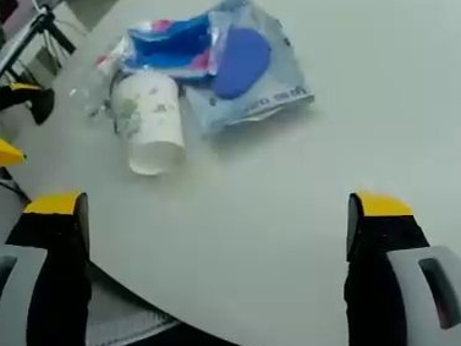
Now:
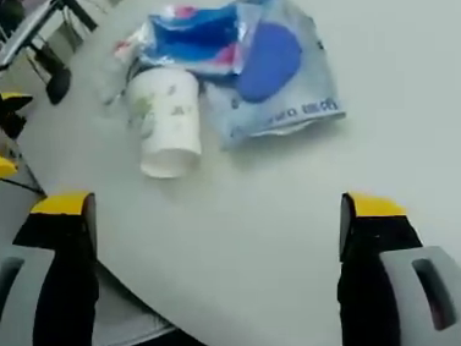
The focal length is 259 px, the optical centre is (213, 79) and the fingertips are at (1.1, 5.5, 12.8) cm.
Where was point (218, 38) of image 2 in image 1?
[193, 46]
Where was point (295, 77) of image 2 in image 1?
[266, 73]
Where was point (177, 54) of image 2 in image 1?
[156, 64]
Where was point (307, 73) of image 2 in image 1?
[277, 68]
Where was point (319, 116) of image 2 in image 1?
[290, 101]
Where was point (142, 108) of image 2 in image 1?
[128, 109]
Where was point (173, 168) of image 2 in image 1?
[159, 165]
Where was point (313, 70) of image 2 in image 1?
[282, 64]
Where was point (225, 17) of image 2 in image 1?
[199, 25]
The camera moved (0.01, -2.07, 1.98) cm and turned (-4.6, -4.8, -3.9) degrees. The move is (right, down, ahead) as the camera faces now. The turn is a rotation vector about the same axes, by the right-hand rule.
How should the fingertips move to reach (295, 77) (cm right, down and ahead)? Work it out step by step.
In image 1: (266, 73)
Lens distortion: small
Corrected for the turn = (266, 73) rotated by (4.6, 4.8, 3.9) degrees = (290, 56)
Parallax in y = 56 − 77 = -21 px
Pixels from centre = 56 − 79 = -23 px
Depth = (focal length × move down − pixels from centre × move ahead) ÷ parallax = (259 × (-2.07) − (-23) × 1.98) ÷ (-21) = (-536.13 − (-45.54)) ÷ (-21) = -490.59 ÷ (-21) = 23.4 cm
Right of the camera ≈ 7.6 cm
Down from the camera ≈ -0.2 cm
Offset = (right, down, depth) − fingertips = (7.6, -0.2, 23.4) − (1.1, 5.5, 12.8) = (6.5, -5.7, 10.6) cm
Between the fingers? no
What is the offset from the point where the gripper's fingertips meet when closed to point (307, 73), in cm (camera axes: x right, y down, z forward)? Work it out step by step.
In image 1: (277, 68)
Lens distortion: small
Corrected for the turn = (277, 68) rotated by (4.6, 4.8, 3.9) degrees = (302, 52)
Parallax in y = 52 − 73 = -21 px
Pixels from centre = 52 − 79 = -27 px
Depth = (focal length × move down − pixels from centre × move ahead) ÷ parallax = (259 × (-2.07) − (-27) × 1.98) ÷ (-21) = (-536.13 − (-53.46)) ÷ (-21) = -482.67 ÷ (-21) = 23.0 cm
Right of the camera ≈ 8.7 cm
Down from the camera ≈ -0.5 cm
Offset = (right, down, depth) − fingertips = (8.7, -0.5, 23.0) − (1.1, 5.5, 12.8) = (7.6, -6.0, 10.2) cm
Between the fingers? no
